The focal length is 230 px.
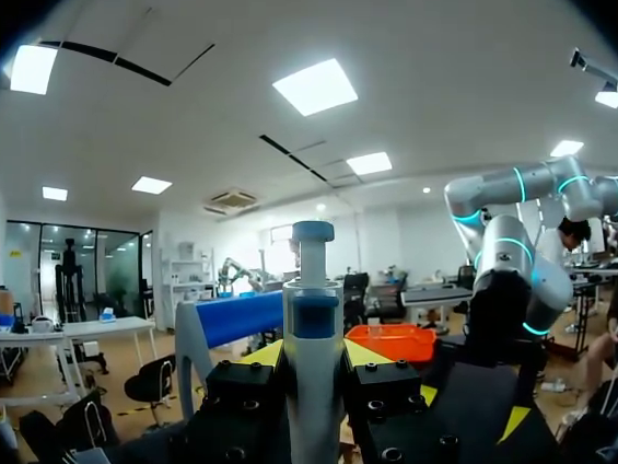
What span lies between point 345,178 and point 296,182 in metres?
0.841

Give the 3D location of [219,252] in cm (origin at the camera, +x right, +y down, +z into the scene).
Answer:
(-220.6, 46.6, 541.5)

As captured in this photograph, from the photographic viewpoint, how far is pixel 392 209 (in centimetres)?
533.7

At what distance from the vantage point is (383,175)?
388.7cm

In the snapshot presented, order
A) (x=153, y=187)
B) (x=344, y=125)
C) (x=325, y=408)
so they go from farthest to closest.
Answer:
(x=153, y=187)
(x=344, y=125)
(x=325, y=408)

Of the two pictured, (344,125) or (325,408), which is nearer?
(325,408)

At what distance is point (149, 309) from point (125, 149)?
4228mm

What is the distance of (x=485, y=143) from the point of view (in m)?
2.504

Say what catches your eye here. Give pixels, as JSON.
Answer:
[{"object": "pipette", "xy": [312, 322]}]

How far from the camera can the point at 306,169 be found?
3.540 meters

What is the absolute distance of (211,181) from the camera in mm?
3518

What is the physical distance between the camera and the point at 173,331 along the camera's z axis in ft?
12.418

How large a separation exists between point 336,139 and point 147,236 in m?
4.895

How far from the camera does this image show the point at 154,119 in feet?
5.915

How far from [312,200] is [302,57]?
11.101 feet

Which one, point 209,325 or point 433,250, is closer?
point 209,325

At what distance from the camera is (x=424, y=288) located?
2.367 m

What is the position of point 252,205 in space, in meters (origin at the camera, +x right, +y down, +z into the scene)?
(-1.216, -0.587, 4.882)
